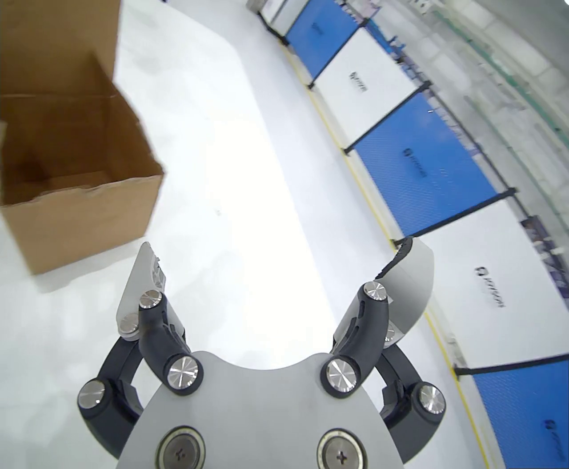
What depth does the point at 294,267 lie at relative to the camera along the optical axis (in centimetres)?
28.0

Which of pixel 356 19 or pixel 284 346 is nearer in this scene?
pixel 284 346

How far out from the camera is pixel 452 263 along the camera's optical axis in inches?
82.28

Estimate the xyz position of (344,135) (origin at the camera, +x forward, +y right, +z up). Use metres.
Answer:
(2.785, 0.996, 1.272)

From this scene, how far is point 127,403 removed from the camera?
0.068 metres

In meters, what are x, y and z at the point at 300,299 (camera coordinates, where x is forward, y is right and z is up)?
(0.261, 0.036, -0.086)

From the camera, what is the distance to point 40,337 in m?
0.123

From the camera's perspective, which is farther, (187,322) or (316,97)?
(316,97)

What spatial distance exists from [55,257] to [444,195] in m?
2.844

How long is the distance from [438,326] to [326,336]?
278.8cm

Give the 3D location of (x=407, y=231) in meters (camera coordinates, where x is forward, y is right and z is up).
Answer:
(2.412, 1.613, -0.015)

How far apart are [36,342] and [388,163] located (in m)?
2.960

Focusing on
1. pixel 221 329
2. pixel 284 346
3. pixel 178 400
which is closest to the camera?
pixel 178 400

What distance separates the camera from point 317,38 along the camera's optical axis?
2882 mm

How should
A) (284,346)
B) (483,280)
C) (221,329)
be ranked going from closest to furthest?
(221,329), (284,346), (483,280)

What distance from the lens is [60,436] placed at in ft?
0.350

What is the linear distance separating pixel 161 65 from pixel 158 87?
6.3 centimetres

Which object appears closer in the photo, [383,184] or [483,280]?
[483,280]

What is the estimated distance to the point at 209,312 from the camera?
0.192 metres

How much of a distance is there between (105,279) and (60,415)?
0.085 m

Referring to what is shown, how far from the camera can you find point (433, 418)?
0.058m

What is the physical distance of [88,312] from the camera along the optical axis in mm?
144

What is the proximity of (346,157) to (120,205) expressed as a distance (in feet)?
9.596
